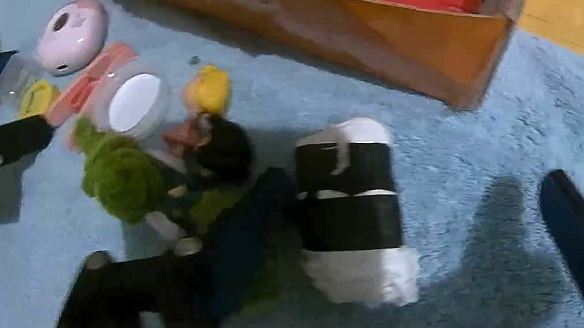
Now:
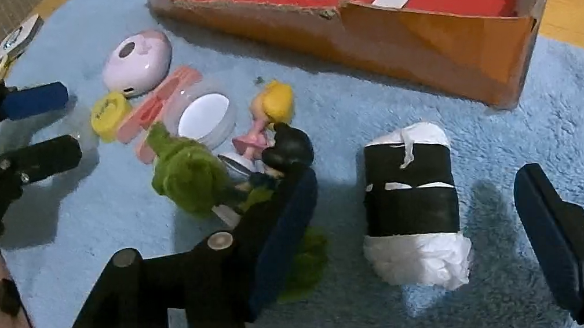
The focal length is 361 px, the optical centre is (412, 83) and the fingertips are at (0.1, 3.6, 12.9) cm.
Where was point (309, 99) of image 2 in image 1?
[247, 87]
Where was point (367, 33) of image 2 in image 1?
[312, 17]
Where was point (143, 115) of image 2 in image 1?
[73, 98]
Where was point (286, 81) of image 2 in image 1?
[223, 66]
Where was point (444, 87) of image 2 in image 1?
[398, 80]
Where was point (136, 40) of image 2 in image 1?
[70, 11]
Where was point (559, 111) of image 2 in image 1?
[525, 116]
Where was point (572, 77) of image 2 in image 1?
[543, 78]
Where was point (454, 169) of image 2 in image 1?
[402, 178]
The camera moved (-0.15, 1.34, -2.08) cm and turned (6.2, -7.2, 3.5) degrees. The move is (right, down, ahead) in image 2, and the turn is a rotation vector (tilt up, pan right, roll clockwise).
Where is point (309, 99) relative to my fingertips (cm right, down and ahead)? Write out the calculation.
In image 1: (247, 87)
Lens distortion: large, but it mostly cancels out here
Corrected for the turn = (247, 87) rotated by (-6.2, 7.2, -3.5) degrees = (300, 134)
Parallax in y = 134 - 99 = 35 px
Pixels from centre = 134 - 83 = 51 px
Depth = (focal length · move down - pixels from centre · move ahead) / parallax = (361 · 1.34 - 51 · (-2.08)) / 35 = (483.74 - (-106.08)) / 35 = 589.82 / 35 = 16.9 cm
Right of the camera ≈ -5.0 cm
Down from the camera ≈ 0.8 cm
From the fingertips = (right, down, depth) - fingertips = (-5.0, 0.8, 16.9) - (0.1, 3.6, 12.9) = (-5.1, -2.8, 4.0) cm
Between the fingers? no
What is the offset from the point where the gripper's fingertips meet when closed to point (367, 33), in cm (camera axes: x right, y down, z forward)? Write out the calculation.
In image 1: (312, 17)
Lens distortion: small
Corrected for the turn = (312, 17) rotated by (-6.2, 7.2, -3.5) degrees = (358, 63)
Parallax in y = 63 - 33 = 30 px
Pixels from centre = 63 - 83 = -20 px
Depth = (focal length · move down - pixels from centre · move ahead) / parallax = (361 · 1.34 - (-20) · (-2.08)) / 30 = (483.74 - 41.6) / 30 = 442.14 / 30 = 14.7 cm
Right of the camera = (x - centre x) · depth / focal length = (367 - 412) · 14.7 / 361 = -1.8 cm
Down from the camera = (y - centre y) · depth / focal length = (33 - 83) · 14.7 / 361 = -2.0 cm
From the fingertips = (right, down, depth) - fingertips = (-1.8, -2.0, 14.7) - (0.1, 3.6, 12.9) = (-1.9, -5.6, 1.8) cm
Between the fingers? no
